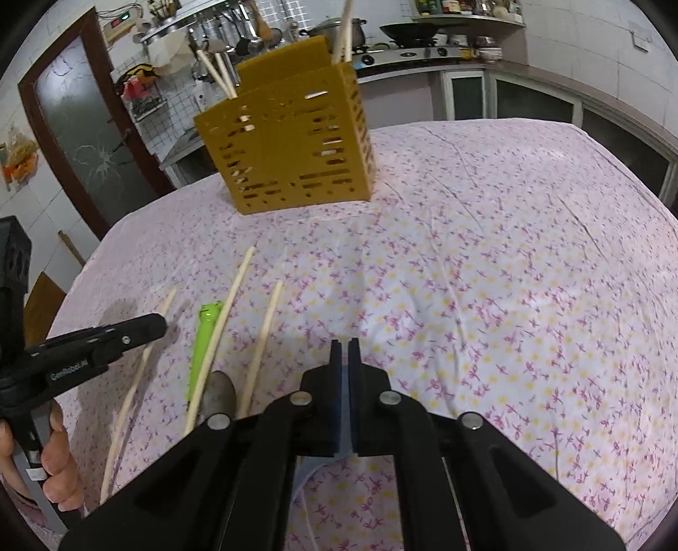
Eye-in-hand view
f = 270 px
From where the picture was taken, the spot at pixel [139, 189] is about 46.6 inches away.
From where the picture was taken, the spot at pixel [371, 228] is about 8.5 inches away.
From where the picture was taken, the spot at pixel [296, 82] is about 6.7 inches away.
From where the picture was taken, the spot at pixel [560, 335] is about 4.5 inches away.
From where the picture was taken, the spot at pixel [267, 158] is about 9.1 inches away.
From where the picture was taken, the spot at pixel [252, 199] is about 10.8 inches away.
